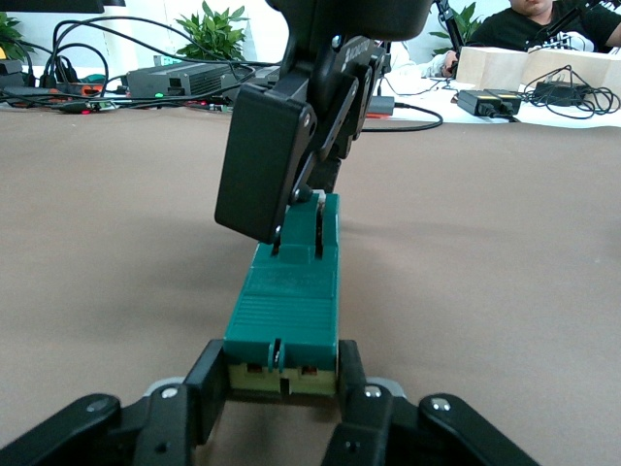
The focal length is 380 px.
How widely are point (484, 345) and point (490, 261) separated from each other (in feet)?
0.263

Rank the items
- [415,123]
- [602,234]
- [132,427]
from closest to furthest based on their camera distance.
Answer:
[132,427] → [602,234] → [415,123]

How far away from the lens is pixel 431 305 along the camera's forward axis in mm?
203

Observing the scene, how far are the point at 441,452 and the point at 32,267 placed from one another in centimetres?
24.5

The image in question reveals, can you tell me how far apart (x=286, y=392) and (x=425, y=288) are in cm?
10.4

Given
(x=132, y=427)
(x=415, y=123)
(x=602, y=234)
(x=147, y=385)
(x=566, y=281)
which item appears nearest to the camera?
(x=132, y=427)

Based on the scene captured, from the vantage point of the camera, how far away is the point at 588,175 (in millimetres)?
386

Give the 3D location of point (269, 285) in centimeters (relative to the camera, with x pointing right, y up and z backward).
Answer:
(-2.0, -2.2, -16.7)

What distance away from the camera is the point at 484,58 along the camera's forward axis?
898mm

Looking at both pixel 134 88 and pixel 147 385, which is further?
pixel 134 88

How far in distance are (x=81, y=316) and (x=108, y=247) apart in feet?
0.233

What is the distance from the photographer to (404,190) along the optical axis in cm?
34.3

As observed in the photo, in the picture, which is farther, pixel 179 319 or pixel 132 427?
pixel 179 319

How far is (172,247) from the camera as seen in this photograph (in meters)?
0.252

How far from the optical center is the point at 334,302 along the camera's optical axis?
0.159 m

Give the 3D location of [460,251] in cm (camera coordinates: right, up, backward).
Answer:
(9.8, -1.0, -25.0)

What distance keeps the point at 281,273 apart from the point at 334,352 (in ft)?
0.163

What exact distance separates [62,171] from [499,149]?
492 mm

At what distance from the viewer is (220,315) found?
0.635 ft

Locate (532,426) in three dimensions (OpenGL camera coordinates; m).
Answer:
(0.083, -0.072, -0.141)

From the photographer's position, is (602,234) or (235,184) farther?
(602,234)

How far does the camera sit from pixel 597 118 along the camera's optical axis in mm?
627

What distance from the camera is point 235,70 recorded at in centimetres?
72.0
